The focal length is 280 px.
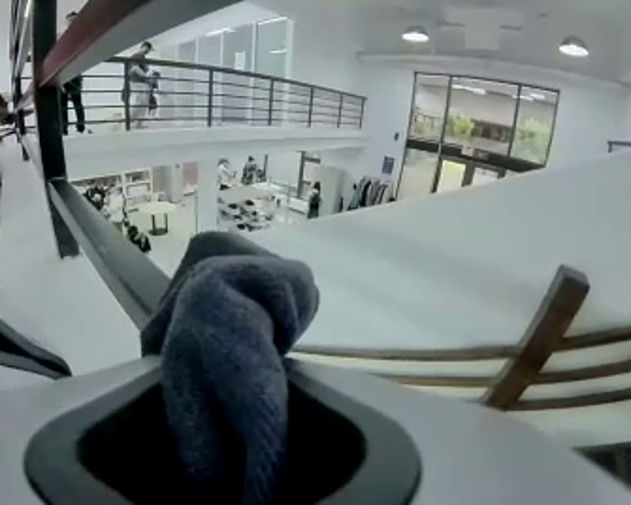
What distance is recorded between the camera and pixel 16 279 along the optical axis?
0.329m

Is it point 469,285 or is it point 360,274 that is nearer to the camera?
point 469,285

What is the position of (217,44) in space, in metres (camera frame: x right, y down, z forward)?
(-2.008, -4.836, 5.301)

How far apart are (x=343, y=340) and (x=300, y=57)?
521.7 centimetres

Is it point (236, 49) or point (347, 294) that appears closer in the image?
point (347, 294)

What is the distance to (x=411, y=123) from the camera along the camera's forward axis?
707.5cm

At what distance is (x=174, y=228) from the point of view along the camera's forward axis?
7052 millimetres

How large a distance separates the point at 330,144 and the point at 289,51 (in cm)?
217.2

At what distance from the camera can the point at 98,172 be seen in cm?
234.8

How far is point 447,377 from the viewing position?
160.0 centimetres

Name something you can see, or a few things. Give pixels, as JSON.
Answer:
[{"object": "dark grey cloth", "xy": [219, 353]}]

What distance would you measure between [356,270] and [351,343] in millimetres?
527

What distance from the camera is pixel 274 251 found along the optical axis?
2.181 metres

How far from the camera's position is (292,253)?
2.080 m

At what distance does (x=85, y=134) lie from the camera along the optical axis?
2.038 meters

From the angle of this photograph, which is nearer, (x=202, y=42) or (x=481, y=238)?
(x=481, y=238)

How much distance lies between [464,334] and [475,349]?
0.327ft

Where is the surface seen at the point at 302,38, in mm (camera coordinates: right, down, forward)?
(-32, -4071, 4685)
